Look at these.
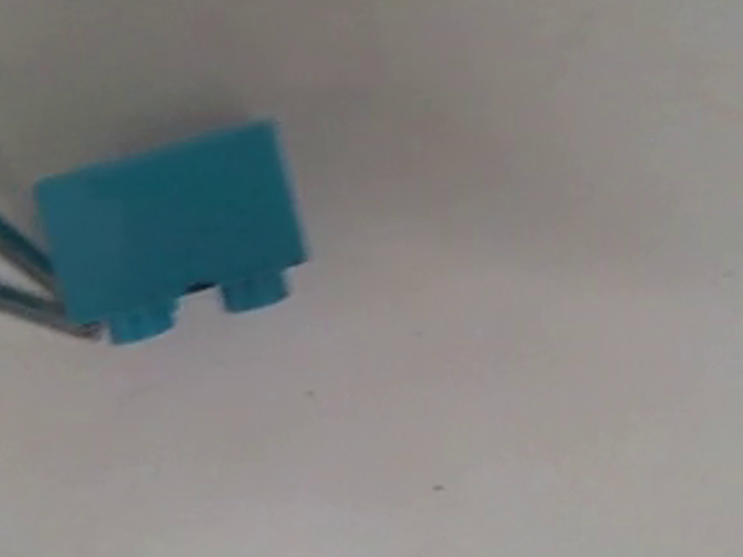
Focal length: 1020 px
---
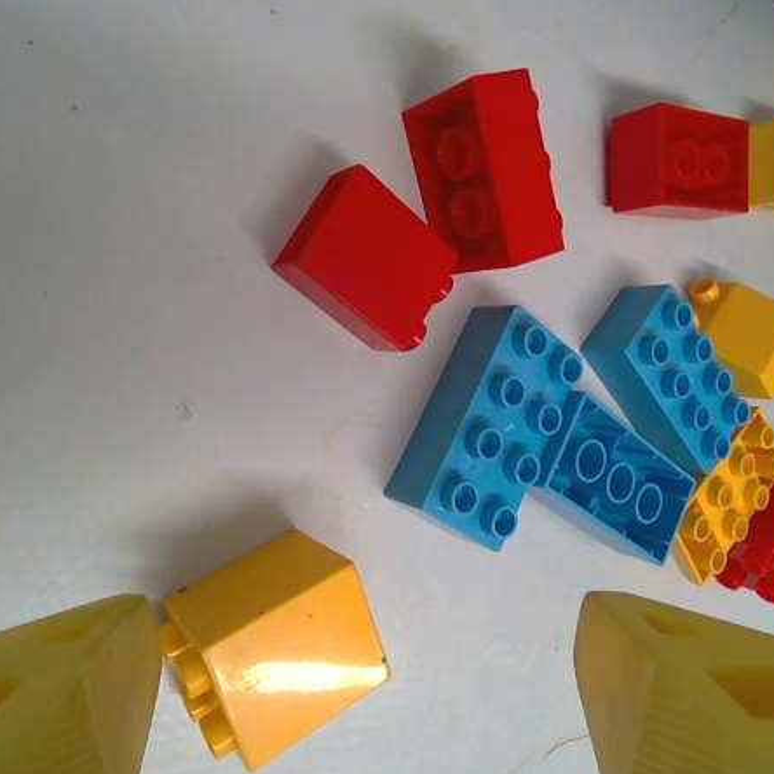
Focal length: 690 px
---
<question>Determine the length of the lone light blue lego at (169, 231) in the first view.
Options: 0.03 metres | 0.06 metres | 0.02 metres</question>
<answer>0.03 metres</answer>
